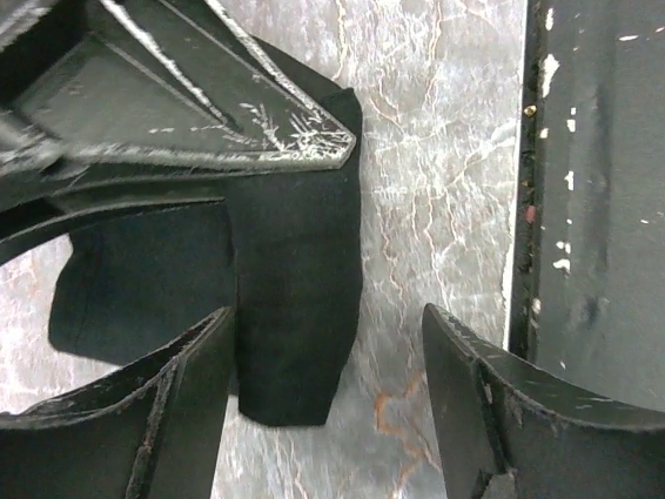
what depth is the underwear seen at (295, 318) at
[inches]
5.9 inches or so.
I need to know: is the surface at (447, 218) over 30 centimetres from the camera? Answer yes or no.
no
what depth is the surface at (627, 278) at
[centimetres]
Looks like 12.9 centimetres.
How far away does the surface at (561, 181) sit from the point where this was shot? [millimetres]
I'd estimate 139 millimetres.
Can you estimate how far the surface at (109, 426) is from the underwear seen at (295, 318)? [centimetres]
~8.6 centimetres
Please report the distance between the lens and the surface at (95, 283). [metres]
It's 0.204 metres away.
